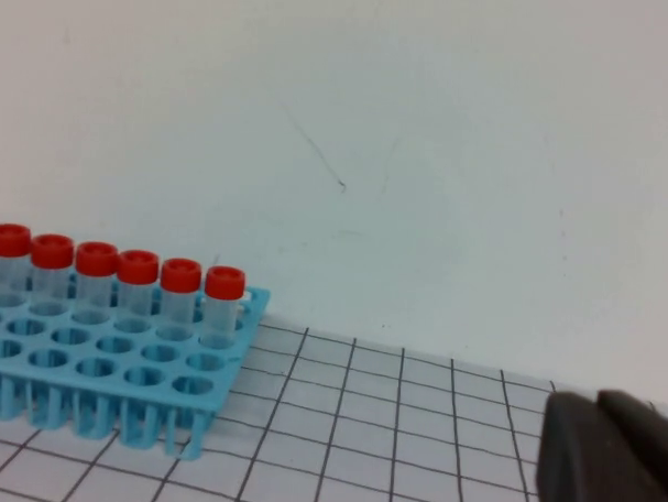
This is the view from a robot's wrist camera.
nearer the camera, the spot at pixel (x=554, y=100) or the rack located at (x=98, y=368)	rack located at (x=98, y=368)
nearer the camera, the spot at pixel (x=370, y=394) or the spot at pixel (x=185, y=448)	spot at pixel (x=185, y=448)
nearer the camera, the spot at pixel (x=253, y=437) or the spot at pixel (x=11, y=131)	spot at pixel (x=253, y=437)
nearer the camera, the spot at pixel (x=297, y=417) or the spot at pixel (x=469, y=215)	spot at pixel (x=297, y=417)
